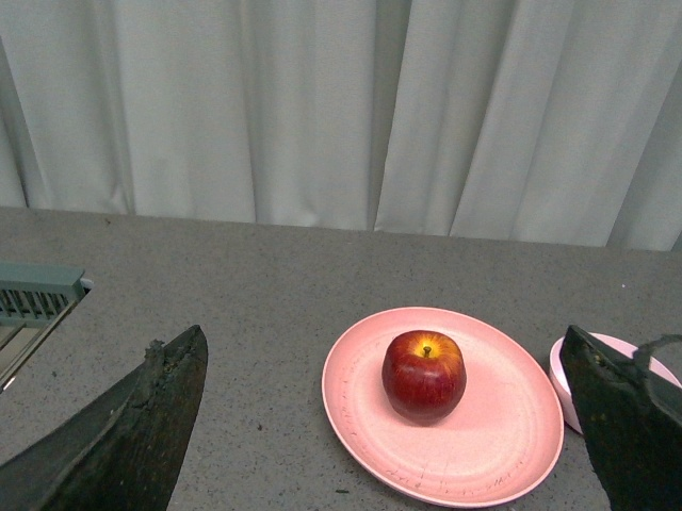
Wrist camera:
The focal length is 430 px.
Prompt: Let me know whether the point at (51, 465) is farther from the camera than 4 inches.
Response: No

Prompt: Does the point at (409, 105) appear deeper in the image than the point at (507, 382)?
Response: Yes

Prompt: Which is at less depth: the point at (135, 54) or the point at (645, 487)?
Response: The point at (645, 487)

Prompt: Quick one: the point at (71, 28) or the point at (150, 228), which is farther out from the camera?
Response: The point at (150, 228)

